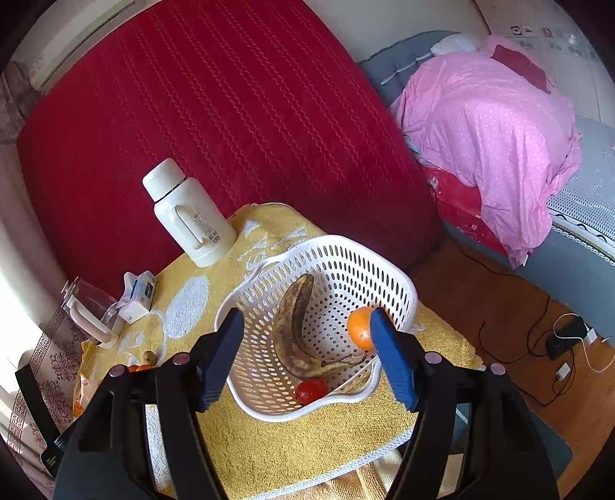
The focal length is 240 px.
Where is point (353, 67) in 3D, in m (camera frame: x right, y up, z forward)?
(0.226, 0.846, 0.827)

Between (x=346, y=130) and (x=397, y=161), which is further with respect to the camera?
(x=397, y=161)

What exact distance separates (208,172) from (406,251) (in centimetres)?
94.8

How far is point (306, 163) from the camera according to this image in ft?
2.915

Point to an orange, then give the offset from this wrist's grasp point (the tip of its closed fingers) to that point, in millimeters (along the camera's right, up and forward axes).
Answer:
(359, 327), offset (48, -30, 69)

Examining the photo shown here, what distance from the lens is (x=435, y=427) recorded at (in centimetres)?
4.3

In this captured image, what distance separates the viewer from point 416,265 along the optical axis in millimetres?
1104

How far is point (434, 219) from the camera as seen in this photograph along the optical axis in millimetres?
1069

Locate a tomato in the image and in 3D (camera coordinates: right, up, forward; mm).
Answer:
(310,390), at (5, -120, 181)

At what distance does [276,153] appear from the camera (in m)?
0.860

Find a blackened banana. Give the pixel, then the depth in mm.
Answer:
[296,327], 237 mm

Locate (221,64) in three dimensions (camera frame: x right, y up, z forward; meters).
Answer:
(-0.346, 0.787, 0.711)

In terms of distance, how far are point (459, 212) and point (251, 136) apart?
0.955 metres

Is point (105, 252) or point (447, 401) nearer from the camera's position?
point (447, 401)

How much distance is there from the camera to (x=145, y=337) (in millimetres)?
386

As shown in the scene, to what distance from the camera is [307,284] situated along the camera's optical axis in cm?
25.8

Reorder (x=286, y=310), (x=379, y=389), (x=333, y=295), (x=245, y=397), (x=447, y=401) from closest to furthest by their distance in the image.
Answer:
1. (x=447, y=401)
2. (x=245, y=397)
3. (x=379, y=389)
4. (x=286, y=310)
5. (x=333, y=295)

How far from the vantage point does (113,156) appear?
0.686m

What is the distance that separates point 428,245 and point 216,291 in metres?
1.061

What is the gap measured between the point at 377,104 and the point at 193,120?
79.4 cm

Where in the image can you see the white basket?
(346, 253)
